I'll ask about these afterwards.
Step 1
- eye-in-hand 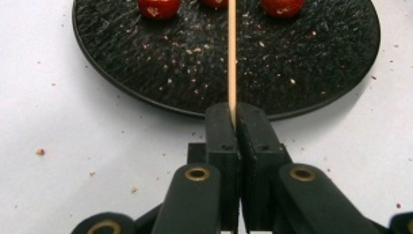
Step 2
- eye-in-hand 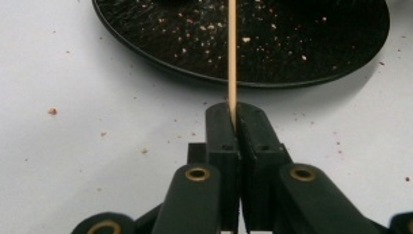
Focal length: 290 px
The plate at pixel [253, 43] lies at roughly 7.4 inches from the camera.
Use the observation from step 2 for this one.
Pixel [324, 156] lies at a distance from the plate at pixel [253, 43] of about 3.2 inches.
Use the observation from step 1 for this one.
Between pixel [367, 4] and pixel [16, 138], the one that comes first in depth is pixel [16, 138].
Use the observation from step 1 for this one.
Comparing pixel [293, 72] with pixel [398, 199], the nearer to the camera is pixel [398, 199].
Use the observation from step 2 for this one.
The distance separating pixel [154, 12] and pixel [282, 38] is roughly 3.4 inches.
